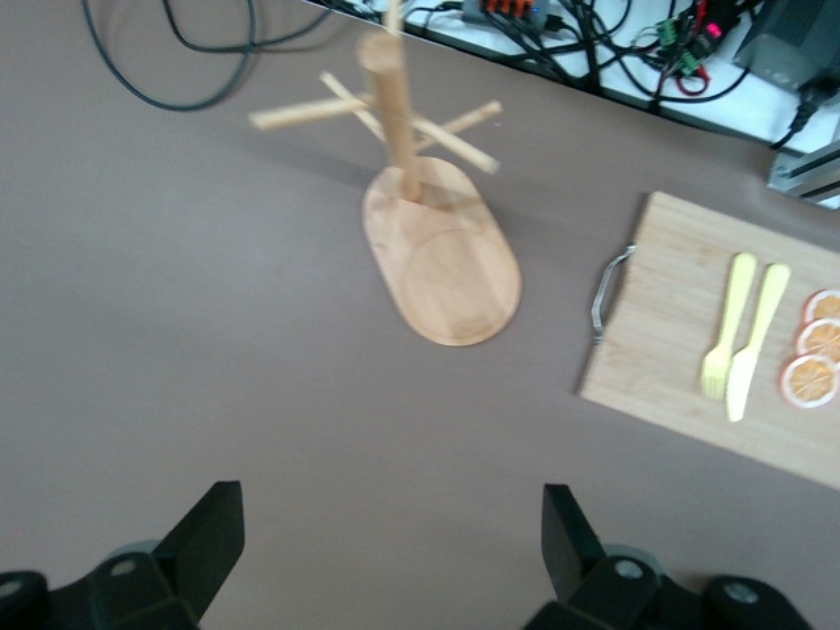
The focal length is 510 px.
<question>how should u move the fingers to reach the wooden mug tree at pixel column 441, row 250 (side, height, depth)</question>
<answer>right 1.1 inches / up 4.1 inches / forward 16.2 inches</answer>
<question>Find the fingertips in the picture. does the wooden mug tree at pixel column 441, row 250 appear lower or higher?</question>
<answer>higher</answer>
